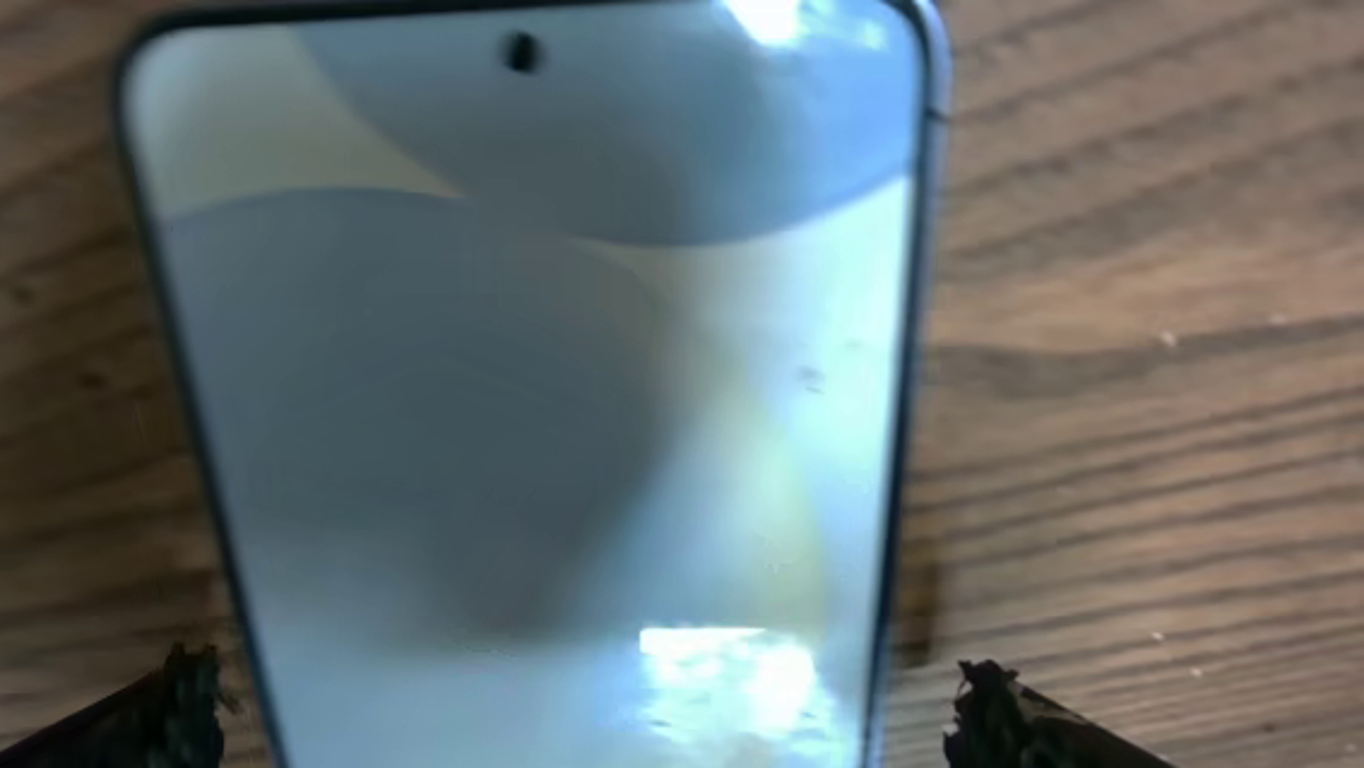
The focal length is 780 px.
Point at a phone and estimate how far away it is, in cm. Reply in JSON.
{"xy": [537, 225], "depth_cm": 8.1}
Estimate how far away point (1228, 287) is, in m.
0.087
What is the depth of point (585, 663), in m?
0.100
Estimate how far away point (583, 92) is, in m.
0.075
